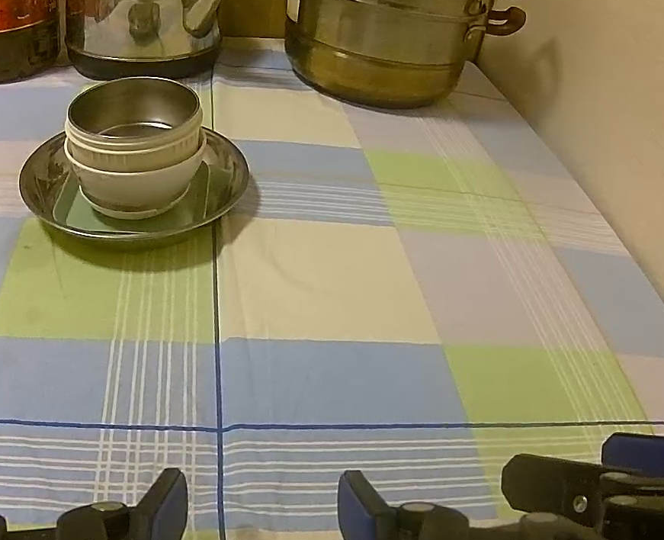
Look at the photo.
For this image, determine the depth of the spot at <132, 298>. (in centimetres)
I'd estimate 42.2 centimetres.
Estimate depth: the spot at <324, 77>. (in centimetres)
That's 72.6 centimetres.
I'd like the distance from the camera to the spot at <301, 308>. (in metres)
The spot at <301, 308> sits about 0.442 metres away.
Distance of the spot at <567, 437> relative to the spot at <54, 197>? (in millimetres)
Approximately 479 millimetres.
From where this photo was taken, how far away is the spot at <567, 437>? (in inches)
I'd say 15.4 inches.
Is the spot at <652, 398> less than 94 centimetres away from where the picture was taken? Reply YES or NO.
YES.
